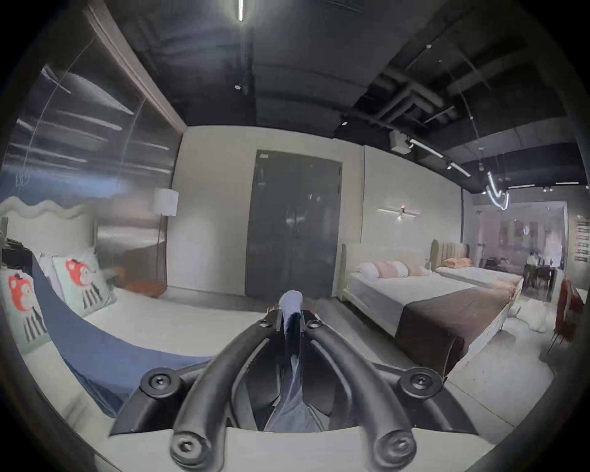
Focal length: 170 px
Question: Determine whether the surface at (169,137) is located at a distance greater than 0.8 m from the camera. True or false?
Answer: True.

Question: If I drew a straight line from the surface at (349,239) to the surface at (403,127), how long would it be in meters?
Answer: About 2.89 m.

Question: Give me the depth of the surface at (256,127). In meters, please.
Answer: About 2.54 m.

